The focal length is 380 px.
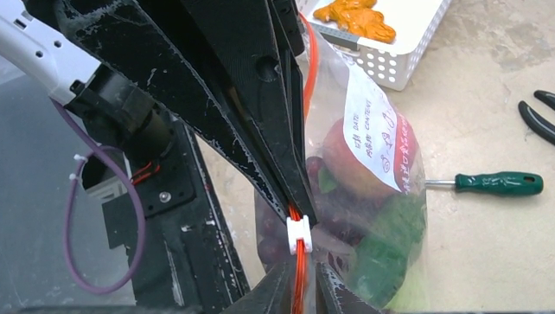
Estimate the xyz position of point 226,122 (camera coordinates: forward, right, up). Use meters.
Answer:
(0.137, -0.018, 0.012)

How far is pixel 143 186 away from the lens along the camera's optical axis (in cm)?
49.0

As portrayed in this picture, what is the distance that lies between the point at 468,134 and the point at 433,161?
0.187ft

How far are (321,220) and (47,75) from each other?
1.048 ft

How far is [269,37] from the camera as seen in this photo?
11.8cm

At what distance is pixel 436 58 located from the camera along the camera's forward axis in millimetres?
506

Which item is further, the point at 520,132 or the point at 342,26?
the point at 342,26

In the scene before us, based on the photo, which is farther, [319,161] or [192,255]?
[192,255]

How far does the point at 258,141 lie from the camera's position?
0.472 ft

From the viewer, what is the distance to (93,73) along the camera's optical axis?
39.0 cm

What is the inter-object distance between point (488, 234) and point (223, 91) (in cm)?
35.9

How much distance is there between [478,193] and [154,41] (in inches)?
15.46

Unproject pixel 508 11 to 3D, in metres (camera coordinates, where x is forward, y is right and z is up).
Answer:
(0.522, 0.333, 0.210)

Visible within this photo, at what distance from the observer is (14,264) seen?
1.557 feet

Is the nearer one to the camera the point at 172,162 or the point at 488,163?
the point at 488,163

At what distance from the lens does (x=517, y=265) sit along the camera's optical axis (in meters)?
0.35

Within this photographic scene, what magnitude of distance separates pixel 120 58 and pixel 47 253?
0.45 metres

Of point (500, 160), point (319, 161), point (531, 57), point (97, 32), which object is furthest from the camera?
point (531, 57)

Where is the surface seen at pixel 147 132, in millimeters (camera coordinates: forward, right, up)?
(462, -154, 28)

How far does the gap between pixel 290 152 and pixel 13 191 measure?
53.4 centimetres

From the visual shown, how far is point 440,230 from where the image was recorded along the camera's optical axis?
38.9 centimetres

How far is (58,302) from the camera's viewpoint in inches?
17.19

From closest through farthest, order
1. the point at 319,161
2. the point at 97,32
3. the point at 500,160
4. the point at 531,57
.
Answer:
1. the point at 97,32
2. the point at 319,161
3. the point at 500,160
4. the point at 531,57
